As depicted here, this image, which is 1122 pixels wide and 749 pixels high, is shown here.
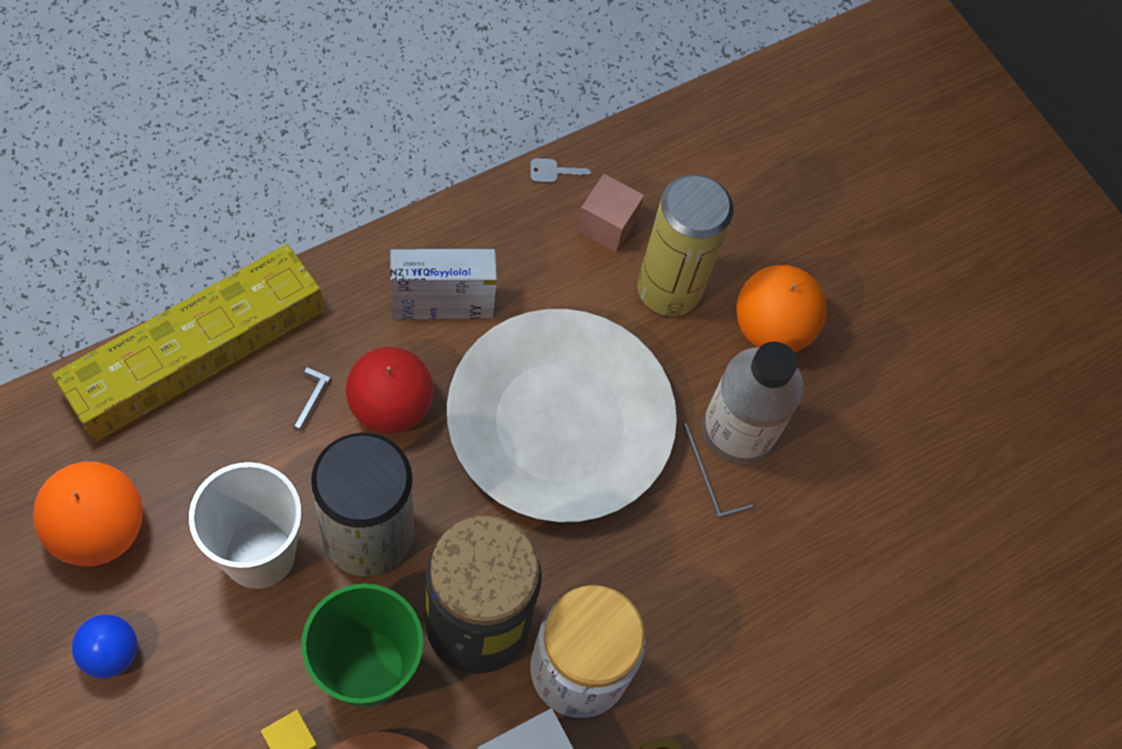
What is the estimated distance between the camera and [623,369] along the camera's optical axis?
1.105 m

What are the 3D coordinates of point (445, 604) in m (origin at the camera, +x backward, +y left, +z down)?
(-0.886, 0.071, 0.142)

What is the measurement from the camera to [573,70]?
2.034 meters

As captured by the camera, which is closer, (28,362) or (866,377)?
(866,377)

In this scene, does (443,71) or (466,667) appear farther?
(443,71)

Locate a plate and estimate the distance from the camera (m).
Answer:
[561, 415], 1.093 m

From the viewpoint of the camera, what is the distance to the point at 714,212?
102.7cm

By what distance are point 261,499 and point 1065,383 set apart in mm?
637

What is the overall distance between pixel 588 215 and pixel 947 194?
316 mm

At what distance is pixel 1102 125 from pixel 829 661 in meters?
0.513

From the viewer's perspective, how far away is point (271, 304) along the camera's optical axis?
1071 millimetres

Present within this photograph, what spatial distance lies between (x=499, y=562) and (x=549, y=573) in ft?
0.508

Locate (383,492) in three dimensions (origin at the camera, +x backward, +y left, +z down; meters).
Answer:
(-0.931, 0.116, 0.077)

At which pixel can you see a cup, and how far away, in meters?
(362, 644), 1.008 meters

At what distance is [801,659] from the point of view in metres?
1.036

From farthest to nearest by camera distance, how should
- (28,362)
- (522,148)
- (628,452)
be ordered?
(522,148) → (28,362) → (628,452)

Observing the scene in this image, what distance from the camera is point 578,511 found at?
1046 millimetres

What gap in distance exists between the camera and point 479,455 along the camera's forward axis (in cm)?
106.2

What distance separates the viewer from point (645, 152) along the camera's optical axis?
120.3 centimetres
